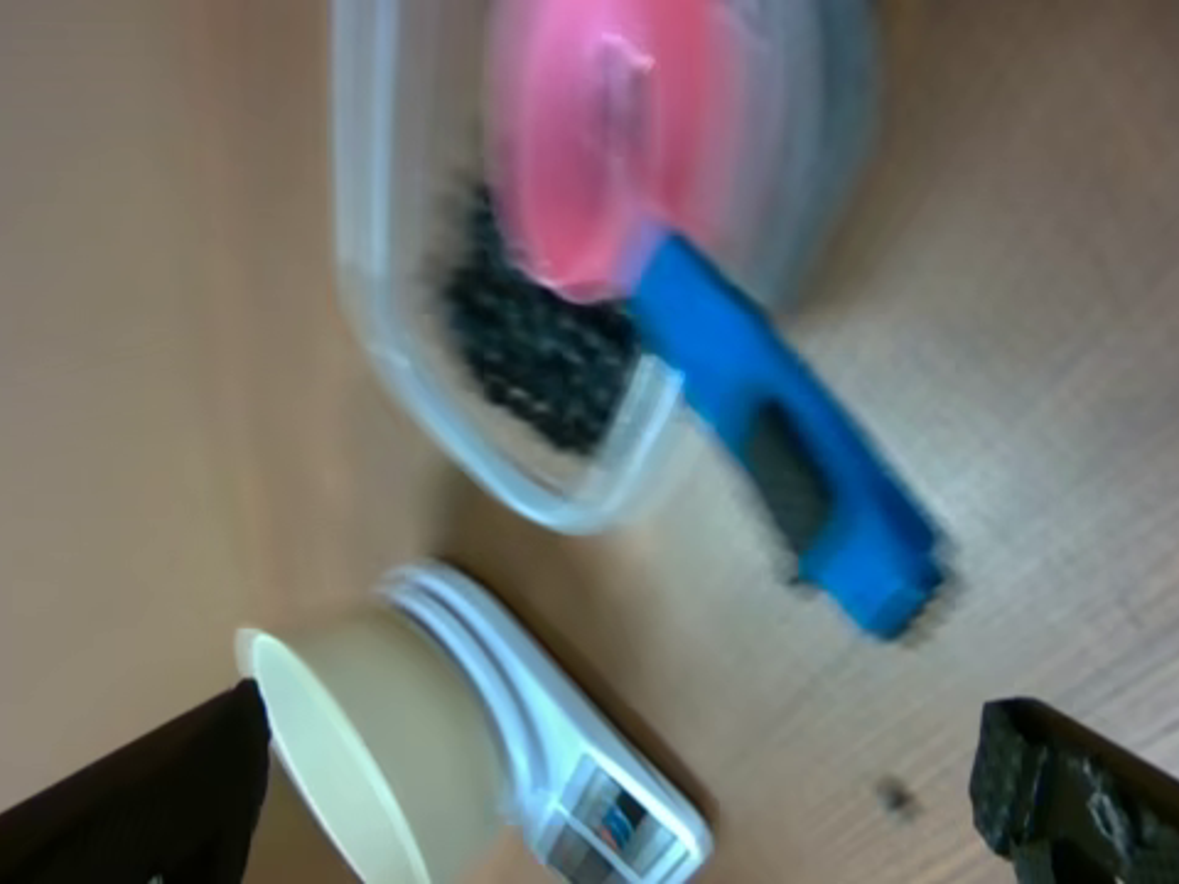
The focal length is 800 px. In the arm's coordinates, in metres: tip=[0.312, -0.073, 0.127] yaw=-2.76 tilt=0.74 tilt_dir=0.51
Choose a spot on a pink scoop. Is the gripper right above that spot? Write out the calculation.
Pink scoop: at (583, 163)
Going straight down, the gripper lands at: (815, 570)
Gap right in the image ≈ -0.106 m
Gap up in the image ≈ 0.040 m
Image right, in the arm's axes = (cos(yaw), sin(yaw)) = (cos(-2.76), sin(-2.76)) = (-0.928, -0.372)
Image up, in the arm's axes = (-sin(yaw), cos(yaw)) = (0.372, -0.928)
Move = gap right × image right + gap up × image up = -0.106 × (-0.928, -0.372) + 0.040 × (0.372, -0.928) = (0.113, 0.002) m
Target = tip + move = (0.312, -0.073) + (0.113, 0.002) = (0.425, -0.071) m
Distance to move = √(0.113² + 0.002²) = 0.113 m
Lined up (within 0.02 m)? 0.113 ≥ 0.02, so no
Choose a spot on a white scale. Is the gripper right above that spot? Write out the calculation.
White scale: at (610, 823)
Going straight down, the gripper lands at: (815, 570)
Gap right in the image ≈ -0.127 m
Gap up in the image ≈ -0.274 m
Image right, in the arm's axes = (cos(yaw), sin(yaw)) = (cos(-2.76), sin(-2.76)) = (-0.928, -0.372)
Image up, in the arm's axes = (-sin(yaw), cos(yaw)) = (0.372, -0.928)
Move = gap right × image right + gap up × image up = -0.127 × (-0.928, -0.372) + (-0.274) × (0.372, -0.928) = (0.016, 0.302) m
Target = tip + move = (0.312, -0.073) + (0.016, 0.302) = (0.328, 0.229) m
Distance to move = √(0.016² + 0.302²) = 0.302 m
Lined up (within 0.02 m)? 0.302 ≥ 0.02, so no
